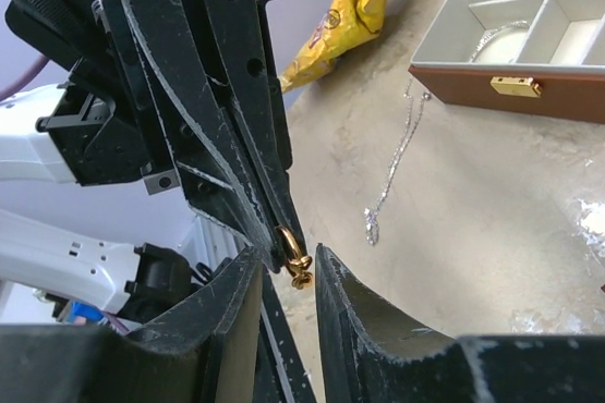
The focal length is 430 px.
Question: My fingers vs the wooden box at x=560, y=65: how far apart, left to right?
Answer: Right 17.0 centimetres.

Question: Please report the distance between the fingertips and the gold clasp at x=299, y=261.
Answer: 0.6 centimetres.

Question: How far past the fingertips, in the pointing direction, is the wooden box?
Answer: 15.3 centimetres.

